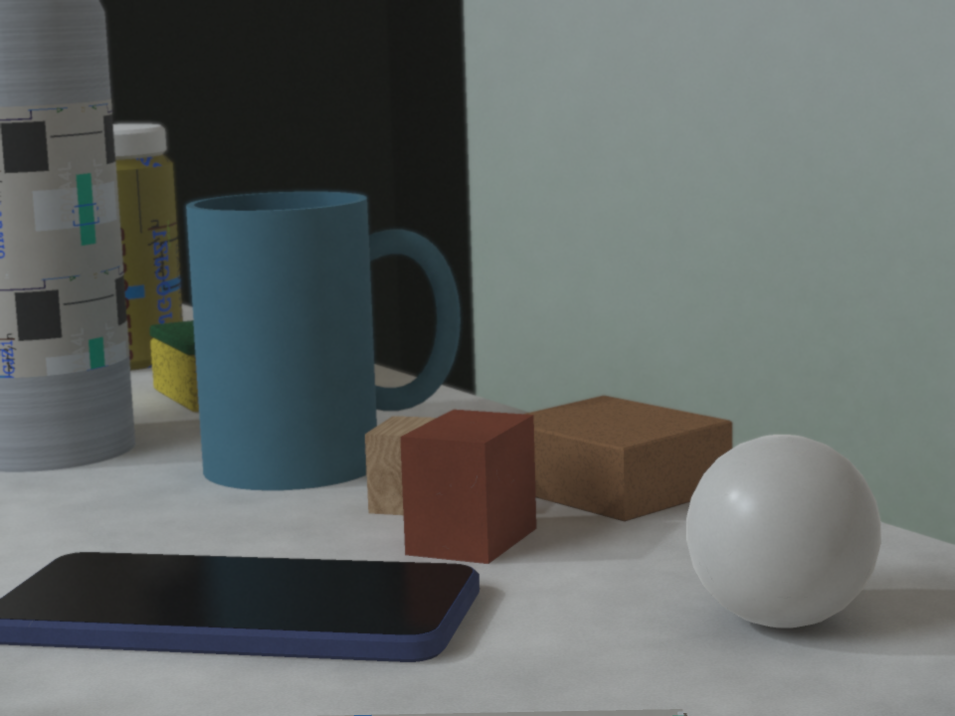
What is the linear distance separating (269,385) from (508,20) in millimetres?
719

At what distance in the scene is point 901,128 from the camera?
3.333 feet

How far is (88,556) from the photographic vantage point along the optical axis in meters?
0.588

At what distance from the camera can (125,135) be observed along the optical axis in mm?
914

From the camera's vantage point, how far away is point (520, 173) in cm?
135.8

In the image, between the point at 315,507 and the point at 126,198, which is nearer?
the point at 315,507

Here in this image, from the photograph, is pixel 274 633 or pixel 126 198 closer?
pixel 274 633

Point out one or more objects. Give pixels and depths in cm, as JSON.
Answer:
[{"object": "mug", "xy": [297, 335], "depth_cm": 68.2}, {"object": "box", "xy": [624, 455], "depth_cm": 63.1}]

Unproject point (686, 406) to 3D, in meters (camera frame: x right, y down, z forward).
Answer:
(0.144, 0.033, 1.220)

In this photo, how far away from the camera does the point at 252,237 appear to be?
674 mm

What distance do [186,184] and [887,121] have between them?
2163mm

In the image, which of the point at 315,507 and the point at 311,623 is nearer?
the point at 311,623

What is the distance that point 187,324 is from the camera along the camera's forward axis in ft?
2.875

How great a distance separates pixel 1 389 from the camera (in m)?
0.728

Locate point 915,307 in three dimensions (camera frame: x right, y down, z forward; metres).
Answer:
(0.254, -0.029, 1.025)

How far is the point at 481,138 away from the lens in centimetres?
139.8

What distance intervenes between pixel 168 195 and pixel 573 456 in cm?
37.0

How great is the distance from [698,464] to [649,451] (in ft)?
0.093
